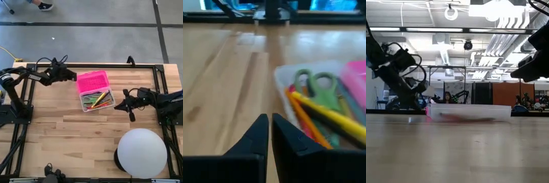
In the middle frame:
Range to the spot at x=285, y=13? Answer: That's 59.2 centimeters.
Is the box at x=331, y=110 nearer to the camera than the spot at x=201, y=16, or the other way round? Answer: The box at x=331, y=110 is closest.
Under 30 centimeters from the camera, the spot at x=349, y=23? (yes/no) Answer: No.
